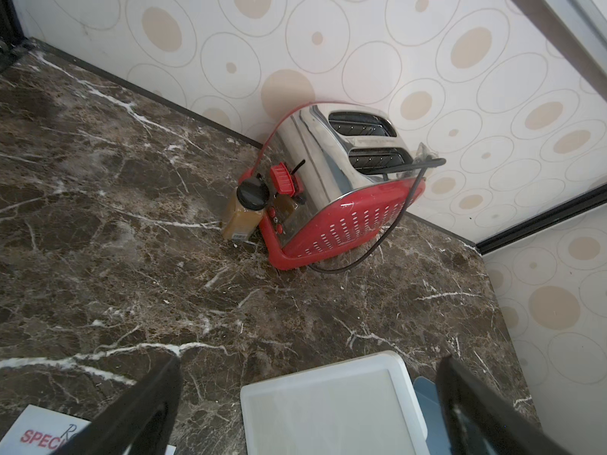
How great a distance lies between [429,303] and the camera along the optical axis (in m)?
0.571

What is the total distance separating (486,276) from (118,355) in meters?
0.878

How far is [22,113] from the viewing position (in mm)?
350

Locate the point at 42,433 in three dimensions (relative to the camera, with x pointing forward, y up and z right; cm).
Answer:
(23.5, -17.6, -23.7)

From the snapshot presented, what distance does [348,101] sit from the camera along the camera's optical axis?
1.629 feet

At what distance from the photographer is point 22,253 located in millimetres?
286

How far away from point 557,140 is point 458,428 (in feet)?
2.322

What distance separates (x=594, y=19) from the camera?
34.0cm

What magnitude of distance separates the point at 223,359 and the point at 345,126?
0.337m

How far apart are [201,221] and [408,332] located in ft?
1.416

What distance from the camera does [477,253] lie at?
0.784 meters

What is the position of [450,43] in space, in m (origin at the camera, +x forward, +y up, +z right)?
(0.409, 0.280, 0.239)

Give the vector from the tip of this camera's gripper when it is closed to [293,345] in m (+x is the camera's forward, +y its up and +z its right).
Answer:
(0.286, -0.115, -0.017)

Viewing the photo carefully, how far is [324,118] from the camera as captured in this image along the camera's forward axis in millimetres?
340

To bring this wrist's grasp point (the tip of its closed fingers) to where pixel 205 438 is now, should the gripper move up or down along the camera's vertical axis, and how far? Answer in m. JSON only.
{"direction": "down", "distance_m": 0.172}

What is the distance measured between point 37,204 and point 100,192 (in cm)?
6.3

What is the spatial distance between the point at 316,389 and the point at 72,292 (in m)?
0.287

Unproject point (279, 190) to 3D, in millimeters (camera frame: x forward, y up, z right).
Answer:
(336, 45, -32)

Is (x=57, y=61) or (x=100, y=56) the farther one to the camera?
(x=100, y=56)

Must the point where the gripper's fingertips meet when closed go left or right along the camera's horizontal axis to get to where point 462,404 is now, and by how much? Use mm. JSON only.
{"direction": "right", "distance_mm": 48}

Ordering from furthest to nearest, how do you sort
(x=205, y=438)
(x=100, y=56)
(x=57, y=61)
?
1. (x=100, y=56)
2. (x=57, y=61)
3. (x=205, y=438)

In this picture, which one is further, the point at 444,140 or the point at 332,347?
the point at 444,140

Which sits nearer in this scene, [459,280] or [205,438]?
[205,438]

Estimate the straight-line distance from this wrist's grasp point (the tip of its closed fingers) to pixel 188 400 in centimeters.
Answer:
27.7

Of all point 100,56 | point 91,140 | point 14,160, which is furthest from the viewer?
point 100,56

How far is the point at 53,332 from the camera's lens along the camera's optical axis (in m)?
0.269

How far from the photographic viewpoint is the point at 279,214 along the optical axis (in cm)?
38.8
